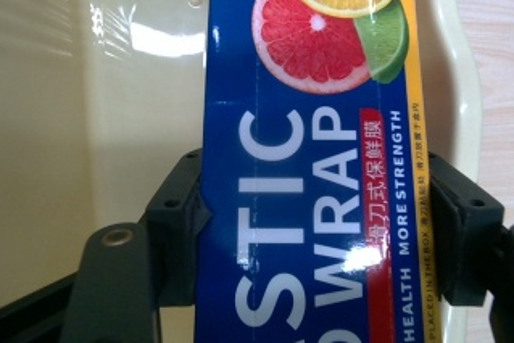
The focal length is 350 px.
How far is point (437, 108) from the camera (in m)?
0.11
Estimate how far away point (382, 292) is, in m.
0.08
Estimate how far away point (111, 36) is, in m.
0.22
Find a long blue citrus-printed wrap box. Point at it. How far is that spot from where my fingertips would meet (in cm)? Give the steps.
Where the fingertips would meet: pixel (302, 173), depth ≈ 11.4 cm
Long blue citrus-printed wrap box: pixel (318, 271), depth ≈ 7.7 cm
Forward = object depth − fingertip depth = 7.7 − 11.4 = -3.7 cm
Right of the fingertips ≈ 0.0 cm
Down from the fingertips ≈ 1.9 cm
Straight-line distance = √(forward² + right² + down²) = √((-3.7)² + 0.0² + 1.9²) = 4.2 cm
